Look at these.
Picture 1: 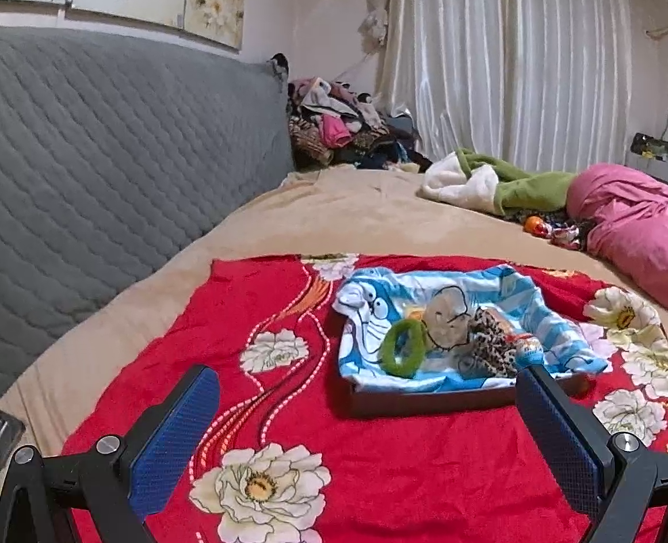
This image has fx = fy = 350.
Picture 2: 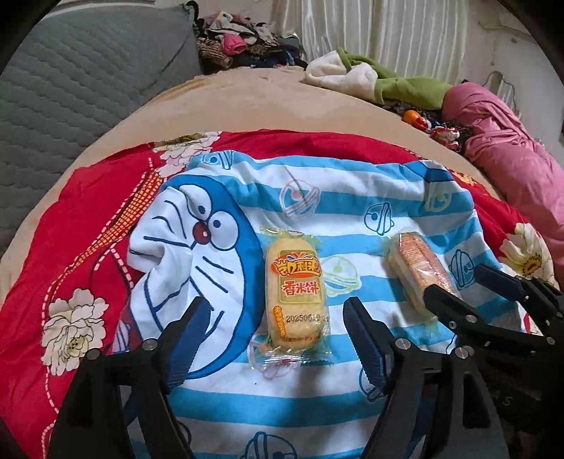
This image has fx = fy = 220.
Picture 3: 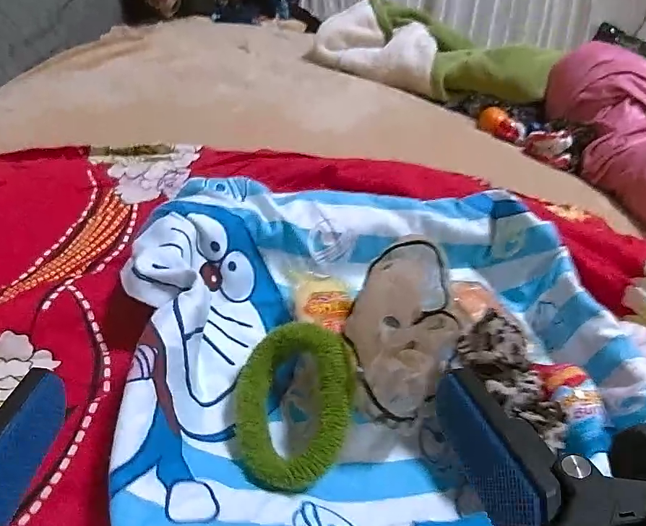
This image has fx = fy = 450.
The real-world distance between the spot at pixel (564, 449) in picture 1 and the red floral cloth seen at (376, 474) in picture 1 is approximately 26.9 cm.
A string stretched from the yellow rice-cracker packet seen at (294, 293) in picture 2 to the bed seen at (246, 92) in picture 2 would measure 66.3 cm.
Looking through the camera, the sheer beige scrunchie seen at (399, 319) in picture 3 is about 22.3 cm away.
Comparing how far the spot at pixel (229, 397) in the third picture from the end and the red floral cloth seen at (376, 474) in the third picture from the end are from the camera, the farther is the spot at pixel (229, 397) in the third picture from the end.
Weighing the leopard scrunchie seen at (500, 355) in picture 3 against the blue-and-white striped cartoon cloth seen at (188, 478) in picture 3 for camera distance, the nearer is the blue-and-white striped cartoon cloth.
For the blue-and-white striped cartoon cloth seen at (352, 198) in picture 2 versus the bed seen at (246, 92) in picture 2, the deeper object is the bed.
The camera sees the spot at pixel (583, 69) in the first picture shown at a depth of 202.9 cm.
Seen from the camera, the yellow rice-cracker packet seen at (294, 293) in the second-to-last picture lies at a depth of 13.5 cm.
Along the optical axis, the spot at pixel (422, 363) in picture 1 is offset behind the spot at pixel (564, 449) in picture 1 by 37.9 cm.
